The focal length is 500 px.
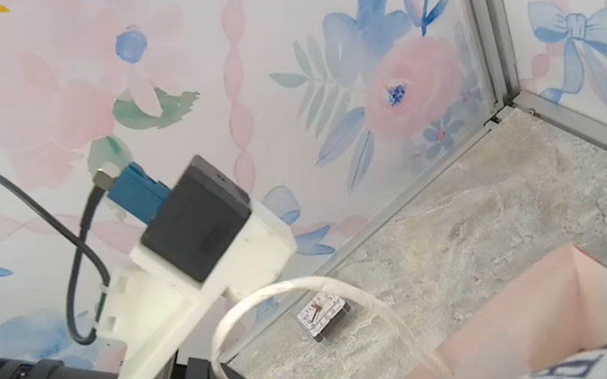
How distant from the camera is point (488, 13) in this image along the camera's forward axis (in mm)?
664

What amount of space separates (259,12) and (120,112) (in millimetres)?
173

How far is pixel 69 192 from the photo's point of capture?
541 millimetres

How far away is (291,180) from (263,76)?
0.13 metres

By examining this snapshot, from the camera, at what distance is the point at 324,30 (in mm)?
608

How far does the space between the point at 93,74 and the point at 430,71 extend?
1.334ft

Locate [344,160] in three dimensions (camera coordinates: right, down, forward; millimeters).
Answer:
(53, -31, 683)

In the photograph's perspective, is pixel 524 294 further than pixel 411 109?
No

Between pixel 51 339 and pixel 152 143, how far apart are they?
10.28 inches

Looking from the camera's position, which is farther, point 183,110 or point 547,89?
point 547,89

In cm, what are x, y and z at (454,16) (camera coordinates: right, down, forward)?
(18.8, -19.6, 67.2)

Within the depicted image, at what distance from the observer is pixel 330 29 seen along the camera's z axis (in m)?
0.61

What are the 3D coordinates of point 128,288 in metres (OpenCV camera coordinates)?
(-0.064, 0.035, 0.183)

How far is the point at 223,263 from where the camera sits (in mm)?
172

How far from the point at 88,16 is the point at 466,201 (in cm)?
43.9

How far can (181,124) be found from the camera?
56.9 cm

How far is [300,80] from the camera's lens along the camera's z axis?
0.61m

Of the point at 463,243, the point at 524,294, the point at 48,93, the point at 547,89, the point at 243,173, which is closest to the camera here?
the point at 524,294

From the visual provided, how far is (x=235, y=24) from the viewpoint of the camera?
561mm

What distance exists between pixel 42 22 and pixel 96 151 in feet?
0.38

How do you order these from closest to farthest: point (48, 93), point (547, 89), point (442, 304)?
1. point (48, 93)
2. point (442, 304)
3. point (547, 89)

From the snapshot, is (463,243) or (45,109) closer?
(45,109)

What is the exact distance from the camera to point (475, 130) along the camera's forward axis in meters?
0.73
